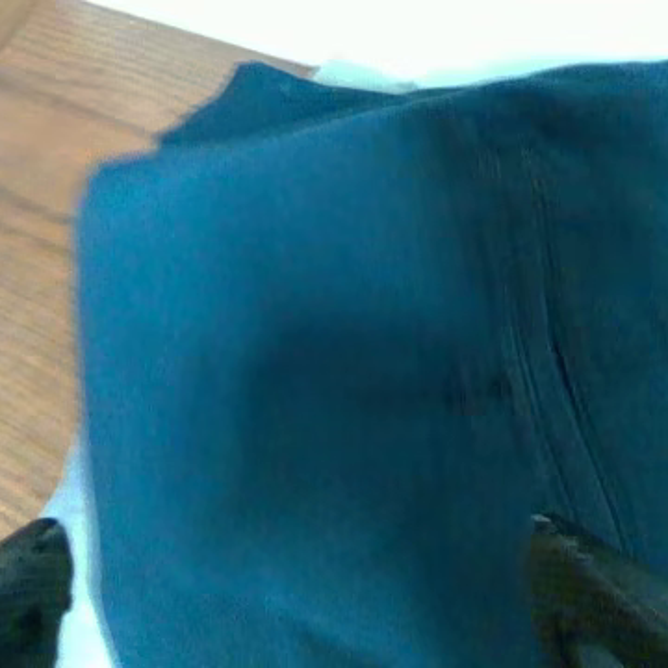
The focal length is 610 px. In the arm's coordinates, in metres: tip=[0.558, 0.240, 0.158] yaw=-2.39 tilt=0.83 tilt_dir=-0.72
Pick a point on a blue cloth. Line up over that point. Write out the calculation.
Blue cloth: pixel (472, 307)
Going straight down, the gripper lands at: (326, 559)
Error right in the image ≈ 0.048 m
Error up in the image ≈ 0.077 m
Image right, in the arm's axes = (cos(yaw), sin(yaw)) = (cos(-2.39), sin(-2.39)) = (-0.731, -0.683)
Image up, in the arm's axes = (-sin(yaw), cos(yaw)) = (0.683, -0.731)
Move = error right · image right + error up · image up = 0.048 · (-0.731, -0.683) + 0.077 · (0.683, -0.731) = (0.018, -0.089) m
New position = tip + move = (0.558, 0.240) + (0.018, -0.089) = (0.576, 0.151) m
Distance to move = √(0.018² + (-0.089)²) = 0.091 m
Lined up to begin with (within 0.02 m)? 0.091 ≥ 0.02, so no
